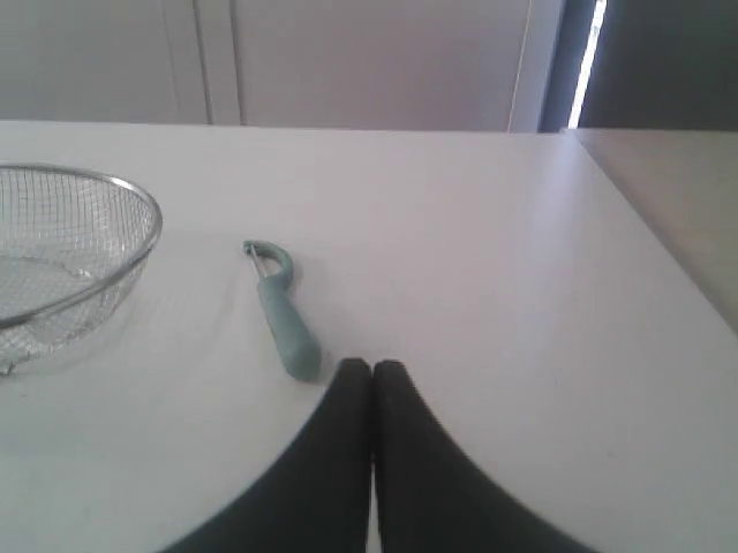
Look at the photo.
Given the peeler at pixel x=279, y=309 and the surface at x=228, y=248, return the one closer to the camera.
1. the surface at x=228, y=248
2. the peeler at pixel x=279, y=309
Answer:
2
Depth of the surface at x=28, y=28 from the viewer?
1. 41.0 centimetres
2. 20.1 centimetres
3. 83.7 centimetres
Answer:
3
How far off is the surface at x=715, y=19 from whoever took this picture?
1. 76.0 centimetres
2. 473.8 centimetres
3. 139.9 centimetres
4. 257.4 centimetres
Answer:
1
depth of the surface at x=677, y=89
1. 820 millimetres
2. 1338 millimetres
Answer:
1
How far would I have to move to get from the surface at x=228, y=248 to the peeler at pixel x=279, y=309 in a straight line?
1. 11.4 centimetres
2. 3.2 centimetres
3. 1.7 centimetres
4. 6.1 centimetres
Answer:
1
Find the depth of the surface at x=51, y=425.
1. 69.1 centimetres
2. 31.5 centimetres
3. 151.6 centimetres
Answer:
2
